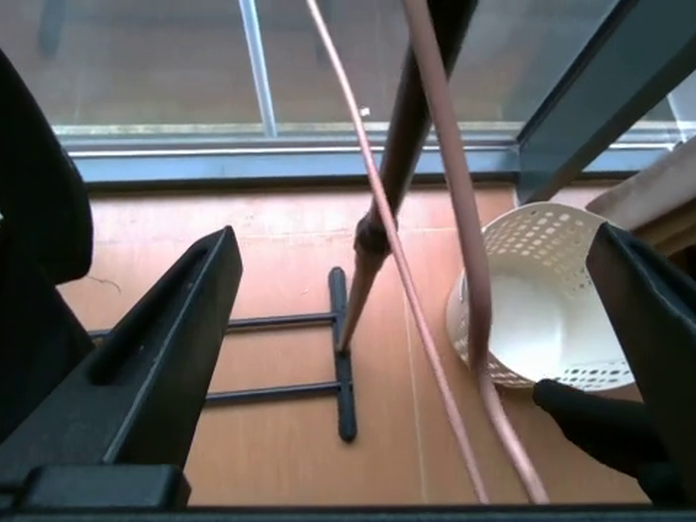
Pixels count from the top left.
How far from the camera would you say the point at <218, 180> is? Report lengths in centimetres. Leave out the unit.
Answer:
123.2
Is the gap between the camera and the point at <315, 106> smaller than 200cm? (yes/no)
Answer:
yes
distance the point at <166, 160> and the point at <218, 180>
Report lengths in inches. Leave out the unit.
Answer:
5.7
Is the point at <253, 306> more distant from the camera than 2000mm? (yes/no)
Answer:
no
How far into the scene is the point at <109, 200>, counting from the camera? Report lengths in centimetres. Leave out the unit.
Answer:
123.7
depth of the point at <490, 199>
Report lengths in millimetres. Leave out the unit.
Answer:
1284
